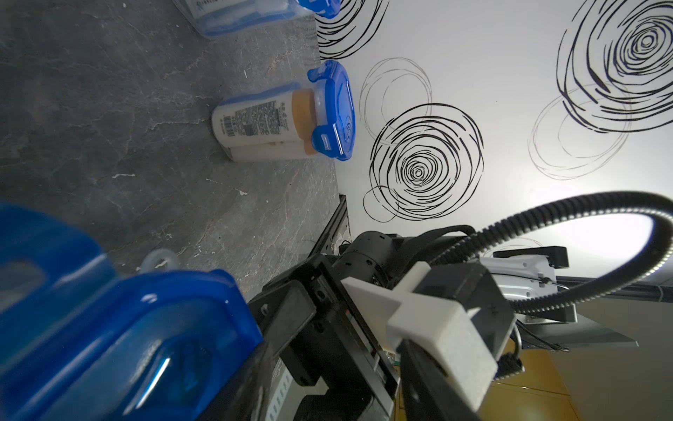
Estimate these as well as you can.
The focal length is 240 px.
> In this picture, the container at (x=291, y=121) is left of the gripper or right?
left
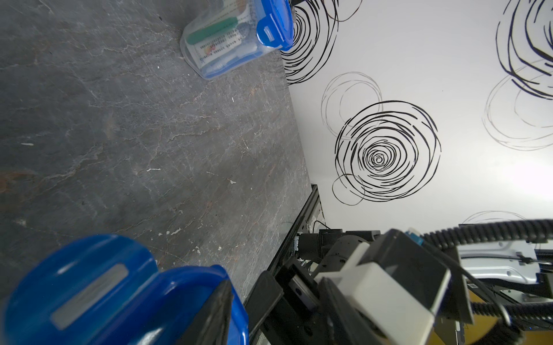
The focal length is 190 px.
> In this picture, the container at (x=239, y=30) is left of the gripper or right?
left
